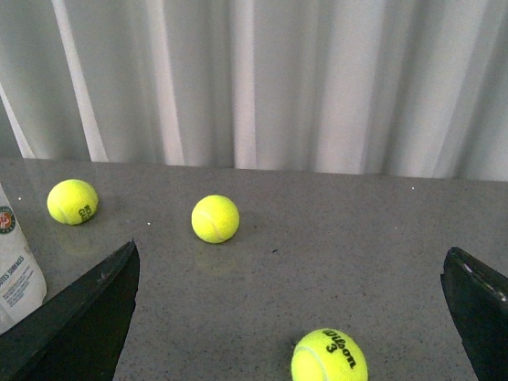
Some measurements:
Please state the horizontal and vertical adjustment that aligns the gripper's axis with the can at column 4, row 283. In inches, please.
left by 10.3 inches; down by 8.2 inches
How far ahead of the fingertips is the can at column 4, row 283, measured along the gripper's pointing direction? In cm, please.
18.3 centimeters
